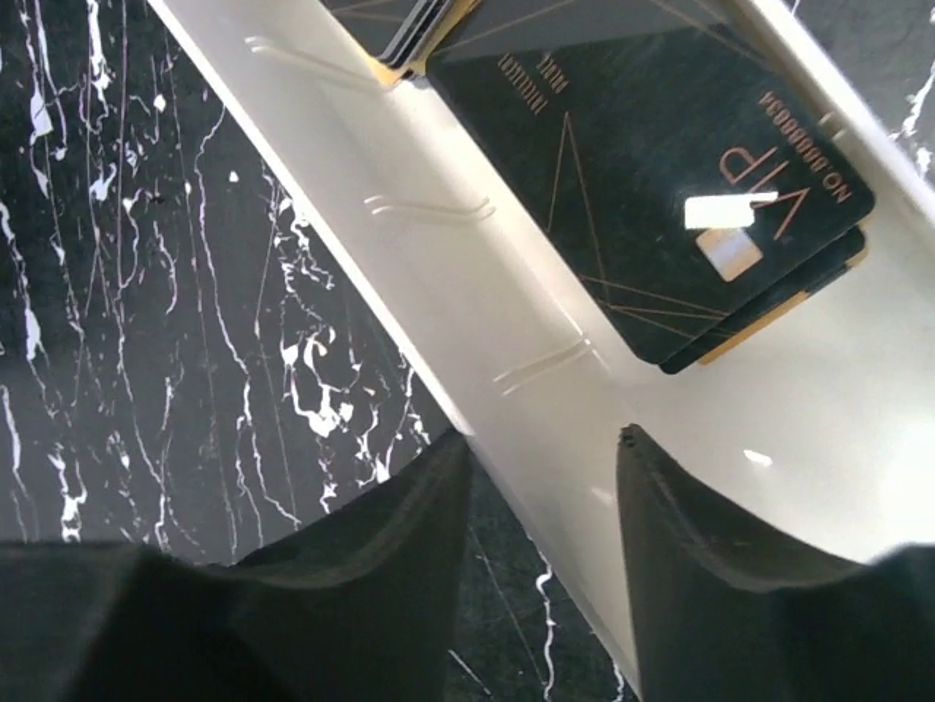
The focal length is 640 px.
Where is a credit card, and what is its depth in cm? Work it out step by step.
Pixel: (626, 110)
Endpoints: (534, 215), (753, 50)
Apparent size = √((753 - 534)² + (215 - 50)²) = 274 px
Real size ≈ 5.3 cm
Depth = focal length × real size / apparent size = 640 × 5.3 / 274 = 12.4 cm
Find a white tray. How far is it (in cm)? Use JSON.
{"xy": [900, 423], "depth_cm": 17.3}
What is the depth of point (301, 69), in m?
0.173
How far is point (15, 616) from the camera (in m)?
0.031
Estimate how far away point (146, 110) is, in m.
0.263
